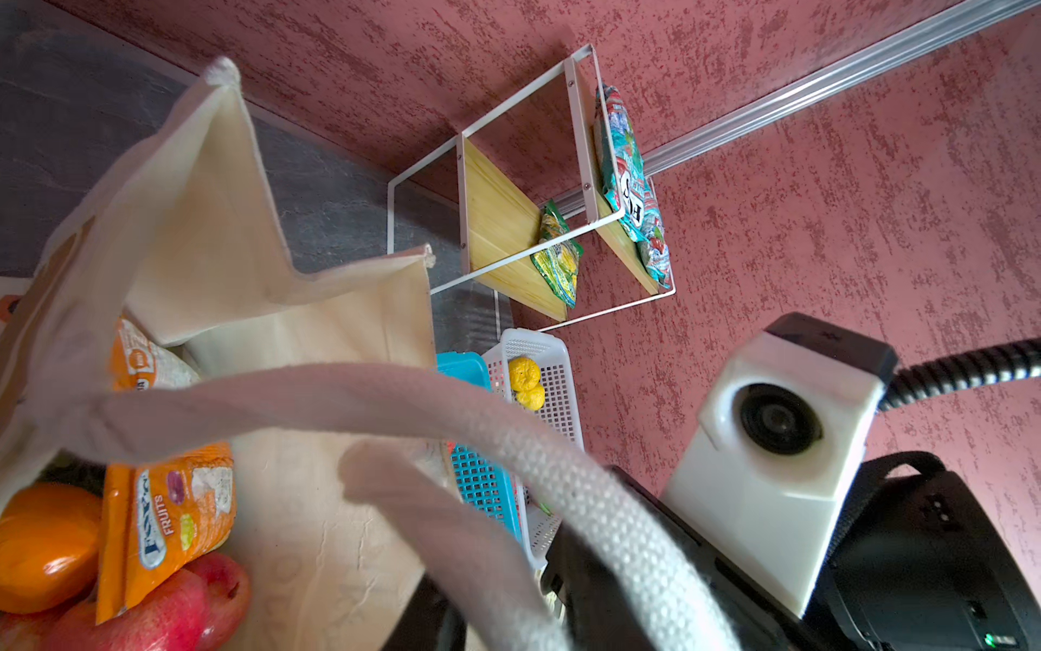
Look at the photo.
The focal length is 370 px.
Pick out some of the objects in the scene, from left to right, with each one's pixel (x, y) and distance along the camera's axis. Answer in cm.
orange snack bag: [158, 519]; 18.9 cm
red apple: [229, 597]; 24.9 cm
yellow fruit: [525, 374]; 72.2 cm
yellow fruit: [533, 399]; 73.7 cm
green yellow snack bag: [558, 264]; 64.1 cm
white plastic basket: [559, 410]; 78.6 cm
teal snack bag: [641, 221]; 45.8 cm

